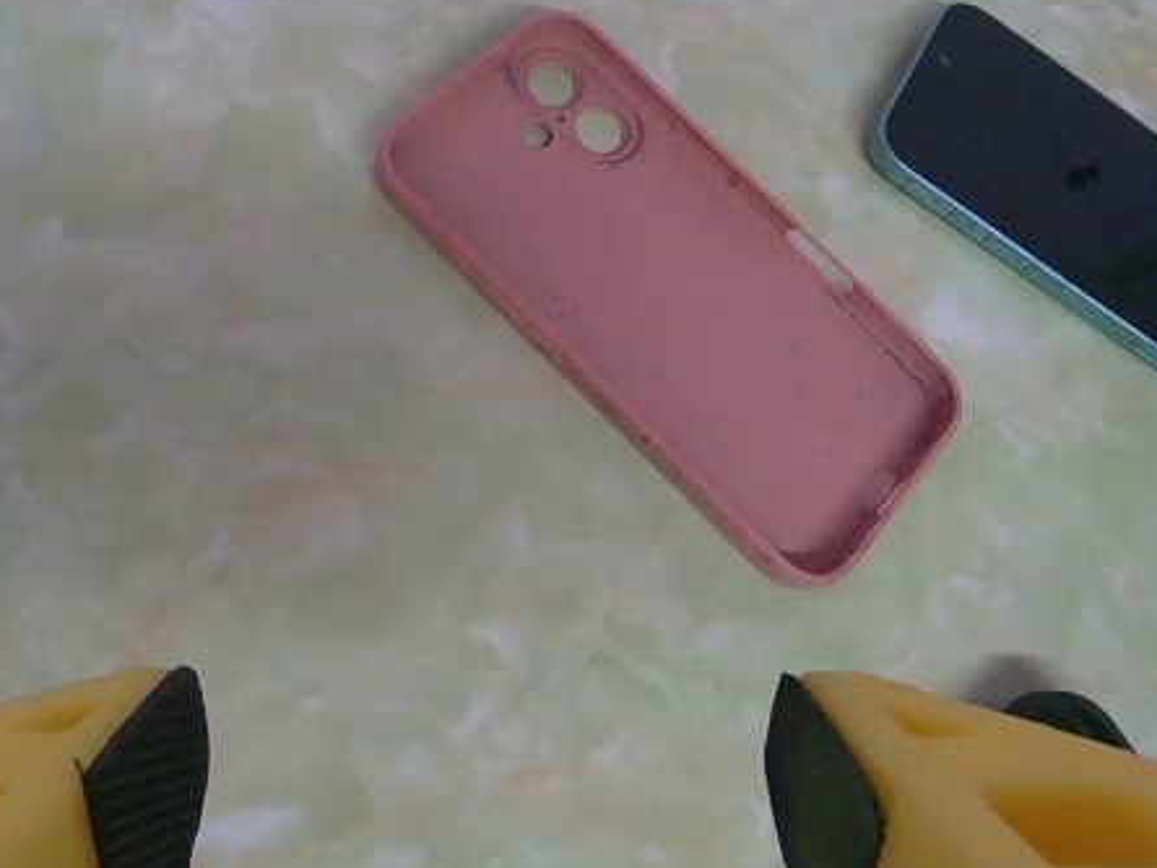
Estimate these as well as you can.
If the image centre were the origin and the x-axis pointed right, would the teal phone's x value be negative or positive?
positive
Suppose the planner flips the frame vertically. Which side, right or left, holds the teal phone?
right
